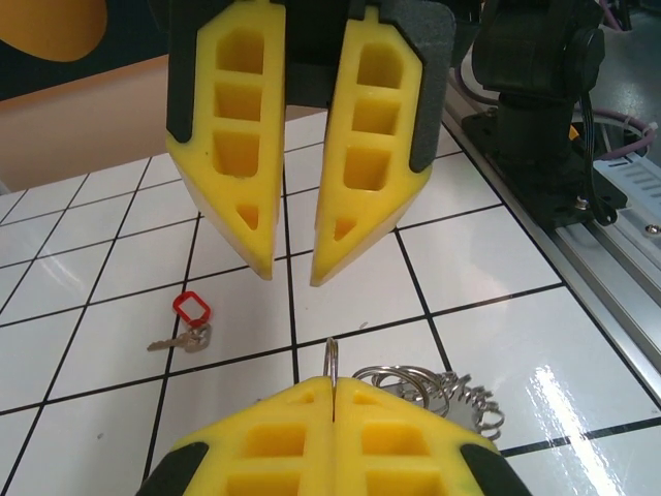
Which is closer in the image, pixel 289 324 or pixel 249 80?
pixel 249 80

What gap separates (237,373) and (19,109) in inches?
23.82

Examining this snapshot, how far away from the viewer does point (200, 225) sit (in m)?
0.442

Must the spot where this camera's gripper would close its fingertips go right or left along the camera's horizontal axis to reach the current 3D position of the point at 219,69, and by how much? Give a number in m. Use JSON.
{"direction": "left", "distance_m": 0.027}

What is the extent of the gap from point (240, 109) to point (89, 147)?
68.9 centimetres

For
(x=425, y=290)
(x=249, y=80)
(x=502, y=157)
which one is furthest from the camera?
(x=502, y=157)

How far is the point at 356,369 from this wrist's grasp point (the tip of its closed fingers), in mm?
188

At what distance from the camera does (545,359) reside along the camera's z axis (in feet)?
0.825

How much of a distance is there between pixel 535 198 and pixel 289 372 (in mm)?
248

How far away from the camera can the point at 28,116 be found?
0.627 metres

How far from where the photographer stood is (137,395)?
0.298 m

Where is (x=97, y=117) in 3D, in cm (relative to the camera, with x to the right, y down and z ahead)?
(-36.3, -20.9, 63.7)

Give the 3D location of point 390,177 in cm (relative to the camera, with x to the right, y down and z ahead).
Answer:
(1.5, -1.8, 9.9)

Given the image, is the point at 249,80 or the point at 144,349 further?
the point at 144,349

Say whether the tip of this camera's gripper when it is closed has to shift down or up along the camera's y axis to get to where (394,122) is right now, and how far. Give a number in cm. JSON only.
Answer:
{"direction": "up", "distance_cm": 6.6}

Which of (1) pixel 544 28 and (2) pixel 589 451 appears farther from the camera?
(1) pixel 544 28

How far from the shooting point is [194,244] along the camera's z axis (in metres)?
0.419

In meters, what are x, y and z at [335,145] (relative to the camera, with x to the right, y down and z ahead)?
(0.002, -0.025, 0.097)

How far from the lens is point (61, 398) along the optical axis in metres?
0.312

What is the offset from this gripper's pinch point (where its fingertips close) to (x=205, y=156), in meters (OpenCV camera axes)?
(-0.030, -0.056, 0.001)

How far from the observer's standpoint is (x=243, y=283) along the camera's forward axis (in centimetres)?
36.2

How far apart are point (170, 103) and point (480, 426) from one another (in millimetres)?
227

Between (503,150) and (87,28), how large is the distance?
1.884 feet

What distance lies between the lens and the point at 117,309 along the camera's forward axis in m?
0.372

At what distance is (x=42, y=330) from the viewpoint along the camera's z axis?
14.69 inches

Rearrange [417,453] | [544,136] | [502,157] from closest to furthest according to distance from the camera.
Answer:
[417,453], [544,136], [502,157]
